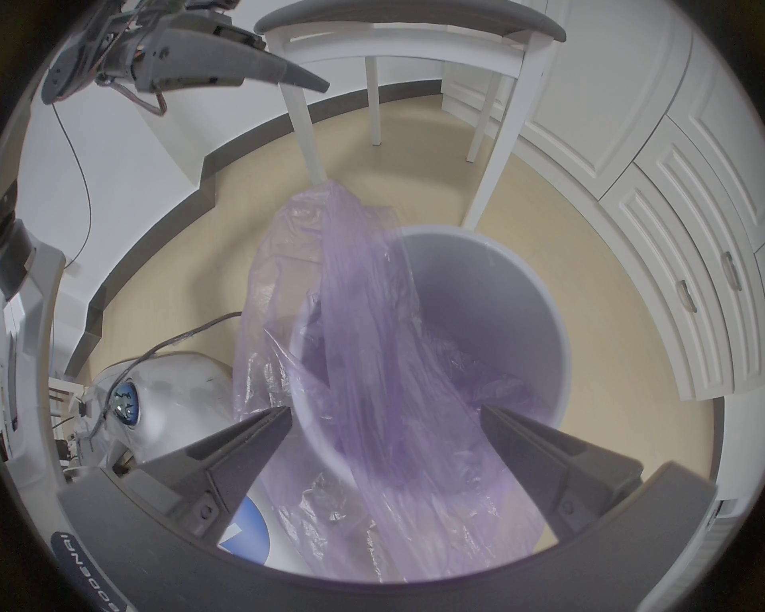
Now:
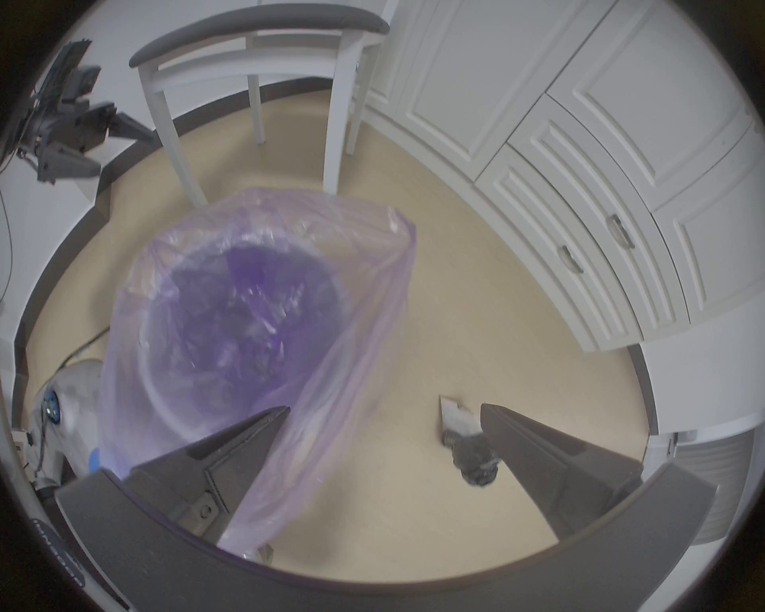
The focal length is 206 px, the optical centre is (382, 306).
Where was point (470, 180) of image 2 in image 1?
[595, 199]
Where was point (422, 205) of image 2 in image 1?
[548, 221]
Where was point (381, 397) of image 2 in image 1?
hidden
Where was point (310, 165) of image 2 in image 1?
[433, 169]
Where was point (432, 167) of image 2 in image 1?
[552, 181]
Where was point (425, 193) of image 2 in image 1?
[549, 208]
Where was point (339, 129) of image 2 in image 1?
[513, 133]
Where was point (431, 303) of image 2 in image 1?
hidden
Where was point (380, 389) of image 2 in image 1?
hidden
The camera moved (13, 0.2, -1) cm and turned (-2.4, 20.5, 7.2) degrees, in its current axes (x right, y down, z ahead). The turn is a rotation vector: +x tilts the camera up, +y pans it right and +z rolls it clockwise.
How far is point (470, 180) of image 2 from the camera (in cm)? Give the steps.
Same point in image 1: (595, 199)
Lens distortion: too large to triangulate
Depth ≈ 61.1 cm
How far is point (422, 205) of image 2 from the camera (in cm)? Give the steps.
Same point in image 1: (548, 221)
Lens distortion: too large to triangulate
Depth ≈ 61.2 cm
